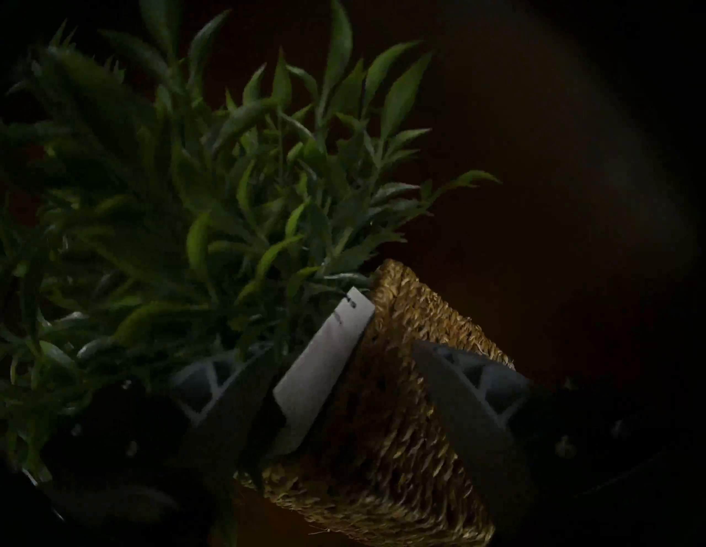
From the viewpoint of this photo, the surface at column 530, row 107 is 6.4 inches away.
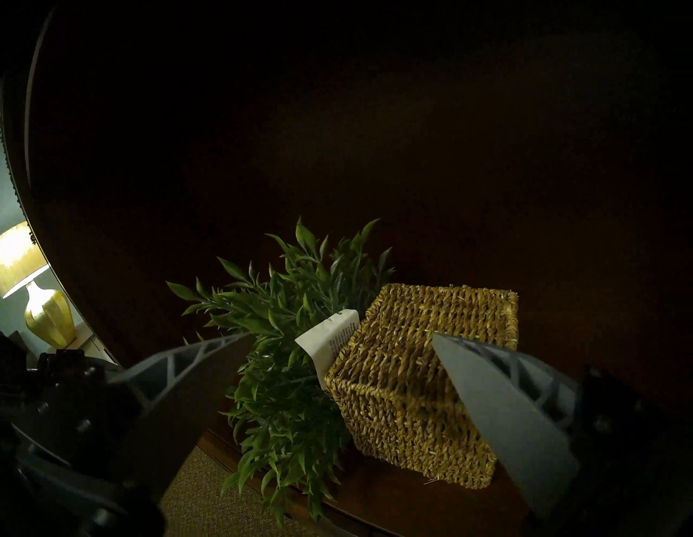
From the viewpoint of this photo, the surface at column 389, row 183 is 12.7 inches away.
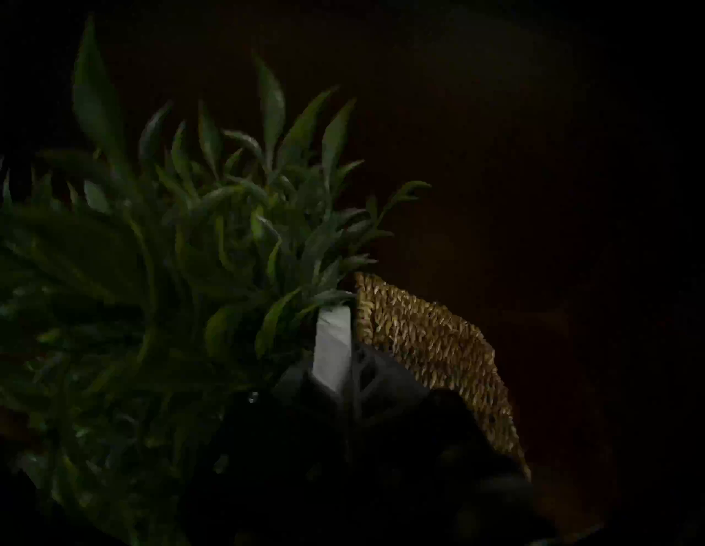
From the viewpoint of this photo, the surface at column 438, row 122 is 8.6 inches away.
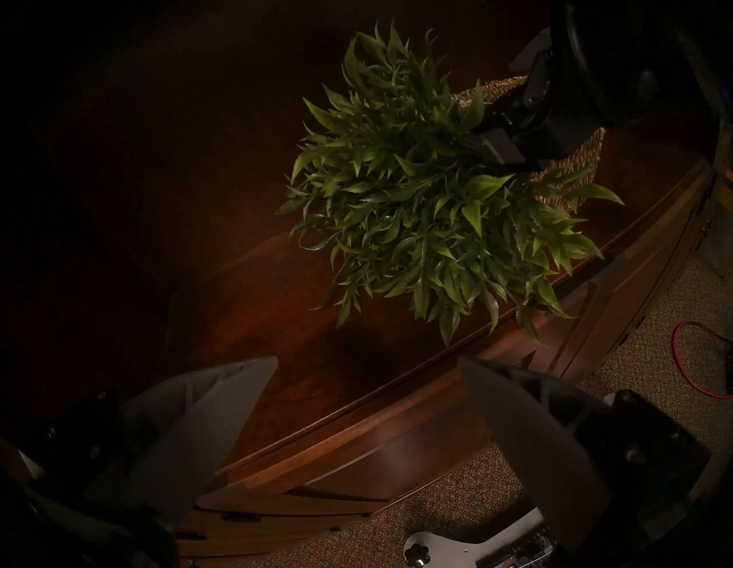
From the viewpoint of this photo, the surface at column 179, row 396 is 2.8 inches away.
